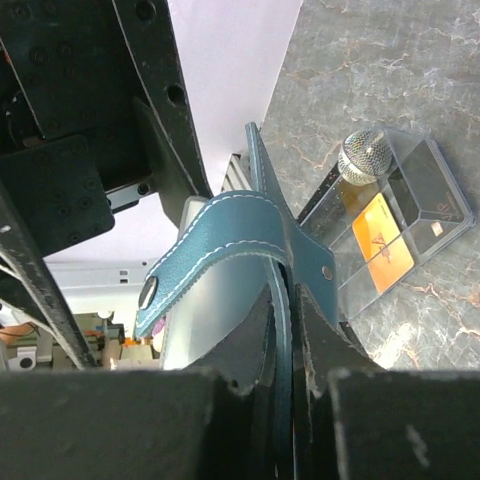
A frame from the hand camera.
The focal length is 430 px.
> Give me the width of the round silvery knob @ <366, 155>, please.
~2.0 in
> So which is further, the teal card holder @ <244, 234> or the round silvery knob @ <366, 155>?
The round silvery knob
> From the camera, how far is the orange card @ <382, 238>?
~16.9 in
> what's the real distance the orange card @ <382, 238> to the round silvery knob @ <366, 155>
~3.3 in
